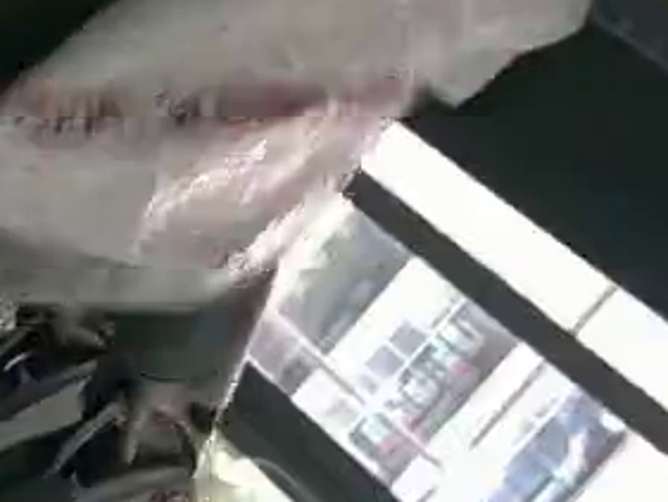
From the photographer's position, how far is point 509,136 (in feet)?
0.95

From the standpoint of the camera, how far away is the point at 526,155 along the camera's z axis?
288 millimetres

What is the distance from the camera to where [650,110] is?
0.28m

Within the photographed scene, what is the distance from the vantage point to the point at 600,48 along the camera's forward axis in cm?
28.6
